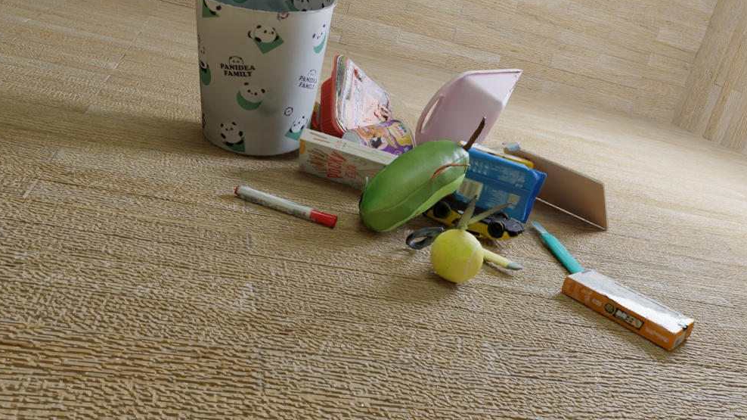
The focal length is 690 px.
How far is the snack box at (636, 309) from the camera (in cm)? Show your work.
Edges: (565, 277), (688, 338)
Actual size parallel to the image plane ≈ 17.8 cm
Size in pixels = √((688 − 565)² + (338 − 277)²) = 137 px
Depth = focal length × actual size ÷ size in pixels = 690 × 17.8 ÷ 137 = 89.6 cm
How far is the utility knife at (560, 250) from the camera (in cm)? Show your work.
Edges: (532, 221), (577, 272)
Actual size parallel to the image plane ≈ 10.7 cm
Size in pixels = √((577 − 532)² + (272 − 221)²) = 68 px
Depth = focal length × actual size ÷ size in pixels = 690 × 10.7 ÷ 68 = 108.6 cm
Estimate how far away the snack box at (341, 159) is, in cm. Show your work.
Edges: (300, 136), (390, 162)
Actual size parallel to the image plane ≈ 14.8 cm
Size in pixels = √((390 − 300)² + (162 − 136)²) = 94 px
Depth = focal length × actual size ÷ size in pixels = 690 × 14.8 ÷ 94 = 108.6 cm
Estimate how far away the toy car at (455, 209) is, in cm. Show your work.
Edges: (433, 205), (520, 235)
Actual size parallel to the image plane ≈ 14.1 cm
Size in pixels = √((520 − 433)² + (235 − 205)²) = 92 px
Depth = focal length × actual size ÷ size in pixels = 690 × 14.1 ÷ 92 = 105.8 cm
